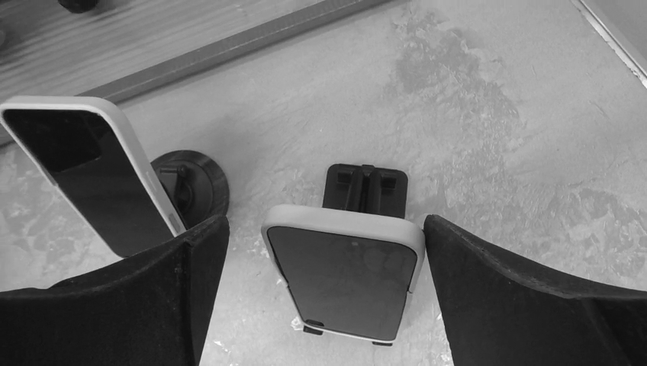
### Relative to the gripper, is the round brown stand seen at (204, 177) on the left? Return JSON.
{"result": true}

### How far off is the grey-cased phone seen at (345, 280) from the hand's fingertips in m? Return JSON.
{"result_m": 0.037}

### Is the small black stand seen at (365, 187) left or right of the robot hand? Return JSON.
{"result": "right"}

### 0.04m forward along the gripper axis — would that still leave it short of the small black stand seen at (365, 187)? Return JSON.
{"result": true}

